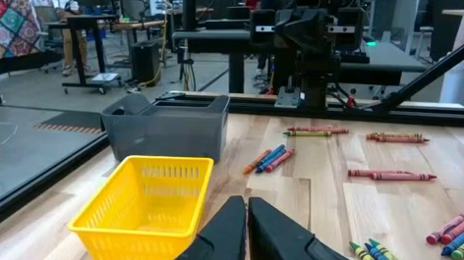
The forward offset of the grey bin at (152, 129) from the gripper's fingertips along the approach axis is 14.7 inches.
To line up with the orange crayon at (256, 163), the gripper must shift right.
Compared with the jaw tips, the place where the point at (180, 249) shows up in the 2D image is lower.
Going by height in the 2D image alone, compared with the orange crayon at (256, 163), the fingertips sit lower.
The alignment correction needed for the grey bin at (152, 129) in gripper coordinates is 4.4 inches left and 2.9 inches down.
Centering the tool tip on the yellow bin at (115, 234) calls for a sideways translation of 3.9 inches left.
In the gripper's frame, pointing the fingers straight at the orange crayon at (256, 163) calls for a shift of 1.9 inches right and 5.1 inches down.
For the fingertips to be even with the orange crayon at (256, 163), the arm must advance 14.7 inches.
